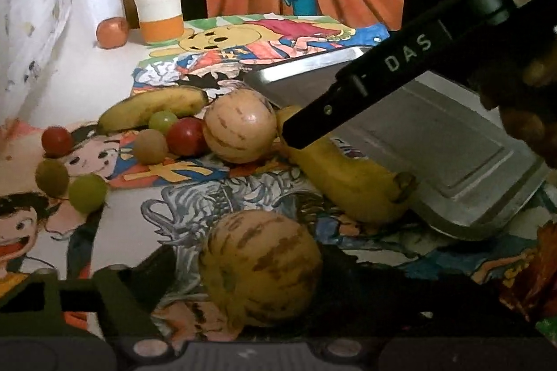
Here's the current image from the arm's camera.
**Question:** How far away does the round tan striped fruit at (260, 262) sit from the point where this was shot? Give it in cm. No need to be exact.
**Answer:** 12 centimetres

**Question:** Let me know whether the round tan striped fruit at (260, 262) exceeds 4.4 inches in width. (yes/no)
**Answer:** No

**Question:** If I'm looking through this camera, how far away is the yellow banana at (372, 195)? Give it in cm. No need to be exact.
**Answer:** 16 centimetres

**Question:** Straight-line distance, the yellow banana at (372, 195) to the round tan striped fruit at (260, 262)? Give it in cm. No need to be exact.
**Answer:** 8 centimetres

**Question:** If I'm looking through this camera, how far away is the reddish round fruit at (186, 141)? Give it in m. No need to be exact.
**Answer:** 0.25 metres

